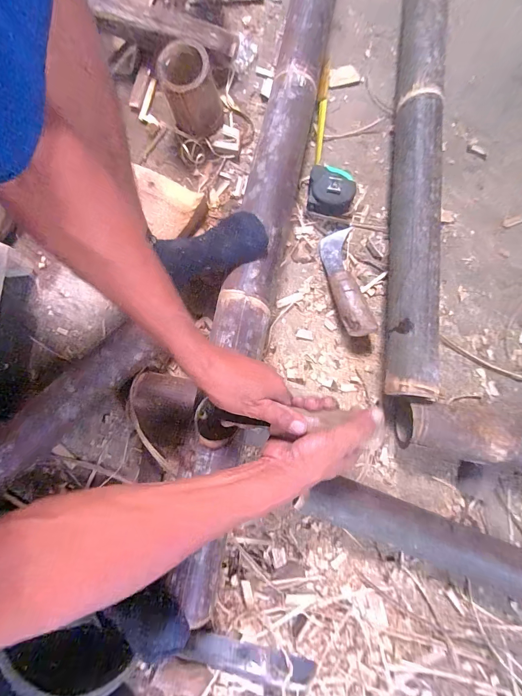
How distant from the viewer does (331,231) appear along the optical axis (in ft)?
1.881

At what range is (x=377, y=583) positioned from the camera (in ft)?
1.580

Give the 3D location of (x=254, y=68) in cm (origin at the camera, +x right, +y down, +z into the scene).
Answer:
(-1.4, -56.0, 63.8)

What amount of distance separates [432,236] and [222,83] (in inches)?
19.57

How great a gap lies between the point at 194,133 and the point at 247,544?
713mm

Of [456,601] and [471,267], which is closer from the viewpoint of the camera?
[456,601]

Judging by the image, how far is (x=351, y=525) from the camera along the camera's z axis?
43.6cm

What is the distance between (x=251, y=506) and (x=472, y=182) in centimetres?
66.4

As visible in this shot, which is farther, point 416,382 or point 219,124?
point 219,124

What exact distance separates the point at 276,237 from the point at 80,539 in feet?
1.366

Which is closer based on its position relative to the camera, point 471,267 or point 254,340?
point 254,340

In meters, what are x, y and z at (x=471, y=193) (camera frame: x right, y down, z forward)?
(0.381, -0.282, 0.583)

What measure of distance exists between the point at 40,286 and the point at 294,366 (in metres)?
0.457

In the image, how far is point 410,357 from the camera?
46.5 cm

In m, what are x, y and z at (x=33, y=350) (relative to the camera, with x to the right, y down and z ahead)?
(-0.370, 0.003, 0.523)

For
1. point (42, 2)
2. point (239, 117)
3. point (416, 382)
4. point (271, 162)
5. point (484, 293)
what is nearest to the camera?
point (42, 2)

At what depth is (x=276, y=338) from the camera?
549 mm

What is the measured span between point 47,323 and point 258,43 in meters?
0.704

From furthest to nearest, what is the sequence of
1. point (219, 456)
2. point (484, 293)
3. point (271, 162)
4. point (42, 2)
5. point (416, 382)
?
point (484, 293) → point (271, 162) → point (416, 382) → point (219, 456) → point (42, 2)

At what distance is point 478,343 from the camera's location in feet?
1.786

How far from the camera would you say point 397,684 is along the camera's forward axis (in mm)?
458

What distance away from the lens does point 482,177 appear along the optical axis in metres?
0.595

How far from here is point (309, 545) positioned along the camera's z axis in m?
0.493
